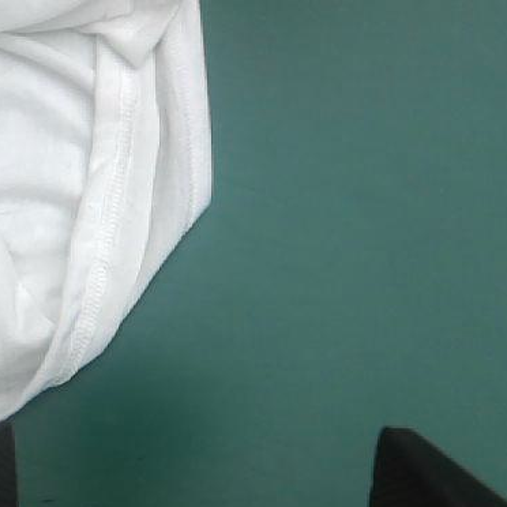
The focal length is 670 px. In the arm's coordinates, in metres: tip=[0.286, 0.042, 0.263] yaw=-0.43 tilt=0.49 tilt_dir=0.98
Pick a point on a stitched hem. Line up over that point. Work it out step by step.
Stitched hem: at (102, 273)
Going straight down, the gripper lands at: (154, 416)
Gap right in the image: about -0.025 m
Gap up in the image: about 0.063 m
Image right, in the arm's axes = (cos(yaw), sin(yaw)) = (cos(-0.43), sin(-0.43)) = (0.909, -0.417)
Image up, in the arm's axes = (-sin(yaw), cos(yaw)) = (0.417, 0.909)
Move = gap right * image right + gap up * image up = -0.025 * (0.909, -0.417) + 0.063 * (0.417, 0.909) = (0.004, 0.068) m
Goal = tip + move = (0.286, 0.042) + (0.004, 0.068) = (0.290, 0.110) m
Distance to move = sqrt(0.004^2 + 0.068^2) = 0.068 m
Lined up before the move (within 0.02 m)? 0.068 >= 0.02, so no
